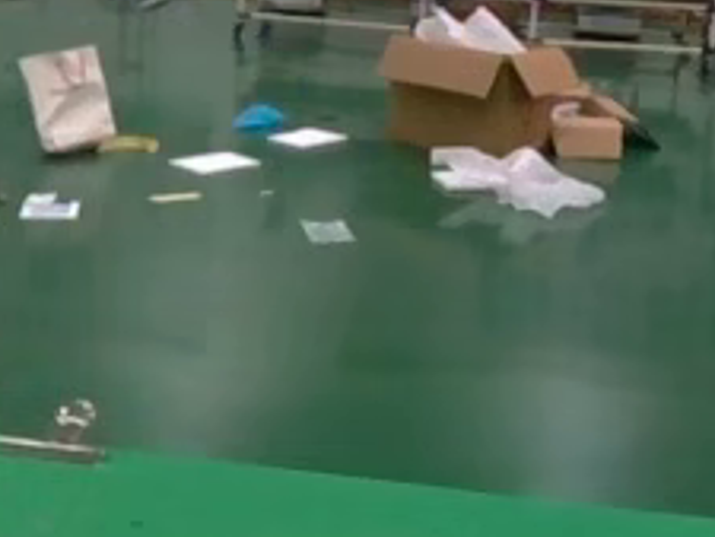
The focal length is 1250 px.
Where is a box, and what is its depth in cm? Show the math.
Position in the image: (456, 96)
Endpoints: (393, 90), (551, 103)
Size in the image = sqrt((551 - 393)^2 + (103 - 90)^2) = 159 px
Physical size ≈ 58.6 cm
Distance = focal length * physical size / size in the image = 1250 * 58.6 / 159 = 460.7 cm
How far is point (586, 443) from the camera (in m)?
2.577
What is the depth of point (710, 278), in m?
3.520
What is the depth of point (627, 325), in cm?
317.3
